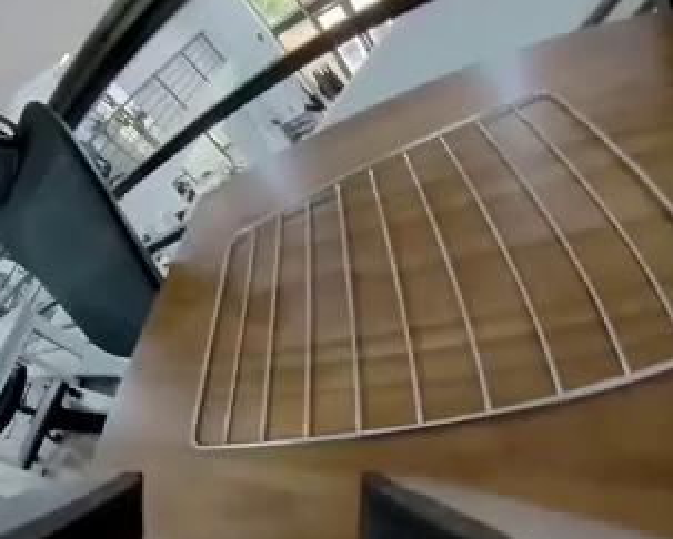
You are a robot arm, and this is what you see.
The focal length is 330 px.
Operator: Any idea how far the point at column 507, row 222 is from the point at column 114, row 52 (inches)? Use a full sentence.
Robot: As the crow flies, the point at column 507, row 222 to the point at column 114, row 52 is 22.3in.
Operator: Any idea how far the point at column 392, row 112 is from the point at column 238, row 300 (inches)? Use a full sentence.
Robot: As the crow flies, the point at column 392, row 112 to the point at column 238, row 300 is 9.6in.
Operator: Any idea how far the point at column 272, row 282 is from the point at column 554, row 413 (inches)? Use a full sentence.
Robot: As the crow flies, the point at column 272, row 282 to the point at column 554, row 413 is 8.2in.
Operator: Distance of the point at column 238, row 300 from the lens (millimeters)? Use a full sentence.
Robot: The point at column 238, row 300 sits 278mm from the camera.
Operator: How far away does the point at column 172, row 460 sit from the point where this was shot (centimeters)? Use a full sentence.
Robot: The z-distance from the camera to the point at column 172, row 460 is 20.0cm.
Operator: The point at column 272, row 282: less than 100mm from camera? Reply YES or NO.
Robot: NO
